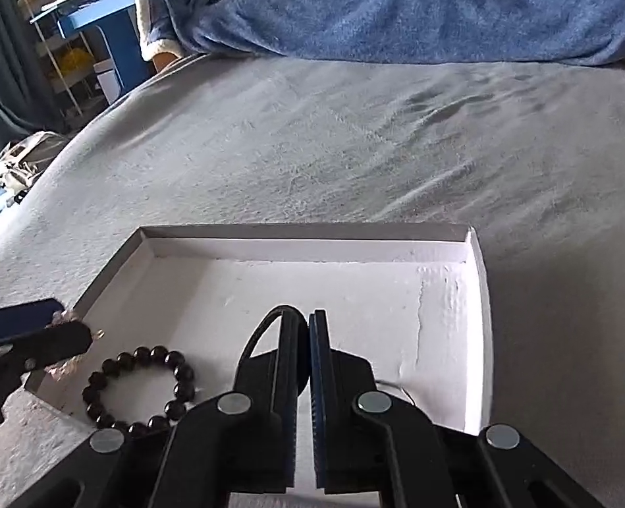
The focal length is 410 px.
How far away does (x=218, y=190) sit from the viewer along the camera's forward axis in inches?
17.66

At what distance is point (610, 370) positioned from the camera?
196 millimetres

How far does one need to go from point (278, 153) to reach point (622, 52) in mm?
651

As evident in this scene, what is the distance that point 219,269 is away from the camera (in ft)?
1.12

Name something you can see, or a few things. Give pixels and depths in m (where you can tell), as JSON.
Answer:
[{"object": "cord", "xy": [264, 322]}, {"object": "blue desk", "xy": [119, 26], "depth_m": 1.539}]

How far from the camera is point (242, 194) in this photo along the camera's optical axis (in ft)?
1.42

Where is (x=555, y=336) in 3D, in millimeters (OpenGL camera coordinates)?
(159, -56, -228)

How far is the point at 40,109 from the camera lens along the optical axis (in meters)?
1.62

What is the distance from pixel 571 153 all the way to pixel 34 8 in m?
2.27

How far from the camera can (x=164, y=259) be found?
366 millimetres

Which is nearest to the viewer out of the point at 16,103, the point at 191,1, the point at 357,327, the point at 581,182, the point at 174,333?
the point at 357,327

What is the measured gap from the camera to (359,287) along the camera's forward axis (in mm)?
294

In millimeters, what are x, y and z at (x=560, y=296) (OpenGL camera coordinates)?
(177, -33, -250)

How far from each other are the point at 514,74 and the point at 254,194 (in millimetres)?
487

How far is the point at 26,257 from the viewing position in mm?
420

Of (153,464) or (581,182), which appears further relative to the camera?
(581,182)

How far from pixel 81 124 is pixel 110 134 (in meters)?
1.52

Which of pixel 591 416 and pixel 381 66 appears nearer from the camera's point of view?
pixel 591 416
